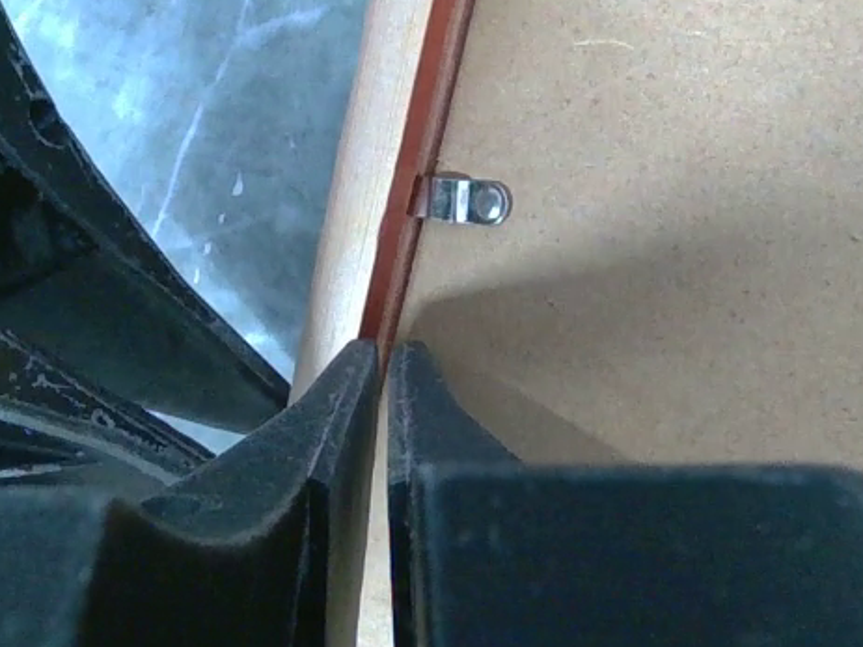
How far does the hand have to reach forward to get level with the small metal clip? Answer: 0.018 meters
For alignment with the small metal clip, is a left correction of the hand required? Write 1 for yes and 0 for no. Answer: 0
